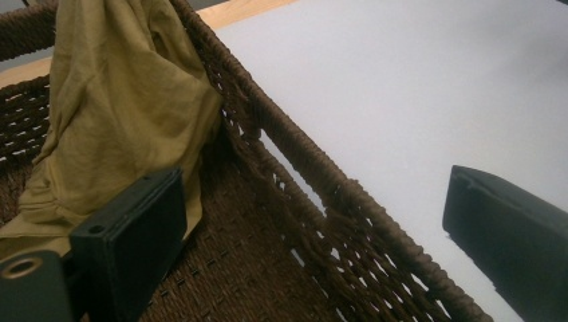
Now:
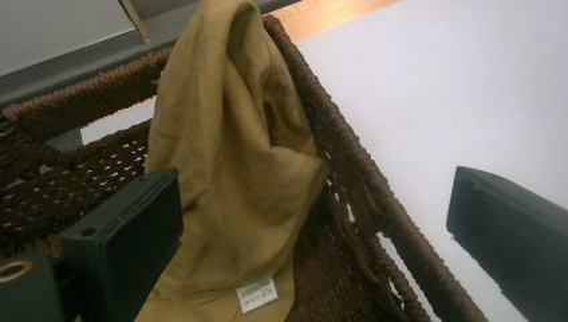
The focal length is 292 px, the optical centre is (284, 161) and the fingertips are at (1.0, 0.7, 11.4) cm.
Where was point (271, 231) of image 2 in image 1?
[167, 141]
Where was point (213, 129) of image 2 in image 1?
[96, 24]
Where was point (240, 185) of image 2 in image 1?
[132, 90]
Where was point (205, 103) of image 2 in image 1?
[86, 2]
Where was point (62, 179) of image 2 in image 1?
out of view
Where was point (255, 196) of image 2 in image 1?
[147, 102]
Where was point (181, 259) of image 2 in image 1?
[80, 163]
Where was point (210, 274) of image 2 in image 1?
[112, 181]
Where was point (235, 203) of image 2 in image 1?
[127, 103]
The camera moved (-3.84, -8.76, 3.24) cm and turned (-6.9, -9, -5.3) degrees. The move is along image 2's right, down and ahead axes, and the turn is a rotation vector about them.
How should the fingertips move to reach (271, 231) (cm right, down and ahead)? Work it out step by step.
Same point in image 1: (167, 141)
Lens distortion: small
With the camera's turn undone = (167, 141) rotated by (6.9, 9, 5.3) degrees = (220, 99)
Parallax in y = 99 − 231 = -132 px
Pixels from centre = 99 − 161 = -62 px
Depth = (focal length × move down − pixels from centre × move ahead) ÷ parallax = (292 × (-8.76) − (-62) × 3.24) ÷ (-132) = (-2557.92 − (-200.88)) ÷ (-132) = -2357.04 ÷ (-132) = 17.9 cm
Right of the camera = (x − centre x) × depth ÷ focal length = (271 − 284) × 17.9 ÷ 292 = -0.8 cm
Down from the camera = (y − centre y) × depth ÷ focal length = (231 − 161) × 17.9 ÷ 292 = 4.3 cm
From the fingertips = (right, down, depth) − fingertips = (-0.8, 4.3, 17.9) − (1.0, 0.7, 11.4) = (-1.8, 3.6, 6.5) cm
Between the fingers? no
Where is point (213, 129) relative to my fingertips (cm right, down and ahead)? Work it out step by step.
Same point in image 1: (96, 24)
Lens distortion: small
With the camera's turn undone = (96, 24) rotated by (6.9, 9, 5.3) degrees = (160, -23)
Parallax in y = -23 − 129 = -152 px
Pixels from centre = -23 − 161 = -184 px
Depth = (focal length × move down − pixels from centre × move ahead) ÷ parallax = (292 × (-8.76) − (-184) × 3.24) ÷ (-152) = (-2557.92 − (-596.16)) ÷ (-152) = -1961.76 ÷ (-152) = 12.9 cm
Right of the camera = (x − centre x) × depth ÷ focal length = (213 − 284) × 12.9 ÷ 292 = -3.1 cm
Down from the camera = (y − centre y) × depth ÷ focal length = (129 − 161) × 12.9 ÷ 292 = -1.4 cm
From the fingertips = (right, down, depth) − fingertips = (-3.1, -1.4, 12.9) − (1.0, 0.7, 11.4) = (-4.1, -2.1, 1.5) cm
Between the fingers? no
